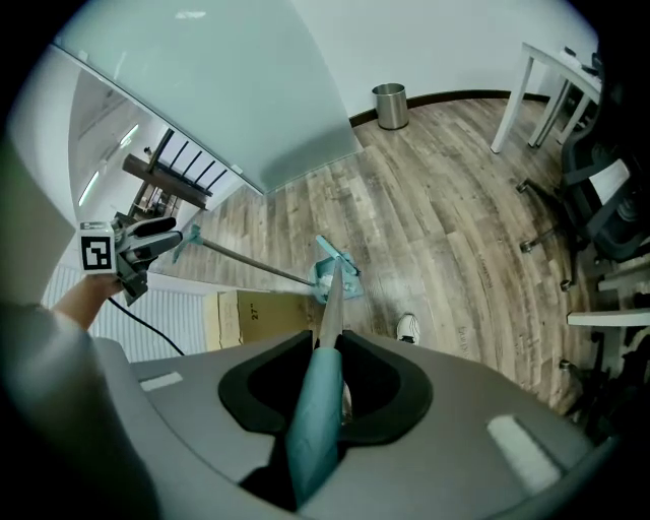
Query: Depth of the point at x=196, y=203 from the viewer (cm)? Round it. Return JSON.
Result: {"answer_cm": 157}
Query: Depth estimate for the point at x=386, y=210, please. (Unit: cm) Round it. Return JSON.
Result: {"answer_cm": 80}
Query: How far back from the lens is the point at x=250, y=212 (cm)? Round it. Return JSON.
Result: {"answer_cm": 128}
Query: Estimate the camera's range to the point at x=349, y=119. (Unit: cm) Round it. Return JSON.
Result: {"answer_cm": 99}
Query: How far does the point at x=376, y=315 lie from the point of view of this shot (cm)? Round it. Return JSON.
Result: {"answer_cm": 70}
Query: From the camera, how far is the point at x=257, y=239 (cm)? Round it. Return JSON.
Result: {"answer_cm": 115}
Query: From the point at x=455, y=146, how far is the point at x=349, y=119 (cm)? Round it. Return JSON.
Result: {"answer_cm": 82}
